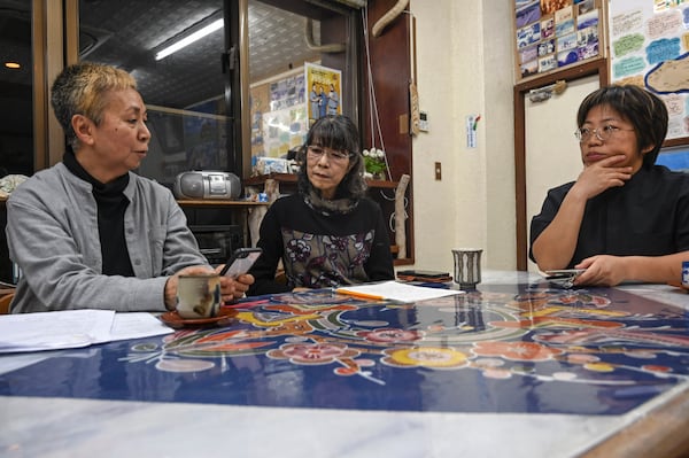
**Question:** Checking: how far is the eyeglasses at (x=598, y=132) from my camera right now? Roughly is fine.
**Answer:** 1.8 meters

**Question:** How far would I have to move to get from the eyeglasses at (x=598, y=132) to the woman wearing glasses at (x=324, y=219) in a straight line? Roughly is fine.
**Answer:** 0.9 meters

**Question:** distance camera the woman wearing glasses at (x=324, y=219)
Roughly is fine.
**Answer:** 2.0 meters

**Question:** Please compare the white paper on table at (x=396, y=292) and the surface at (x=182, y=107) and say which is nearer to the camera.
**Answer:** the white paper on table at (x=396, y=292)

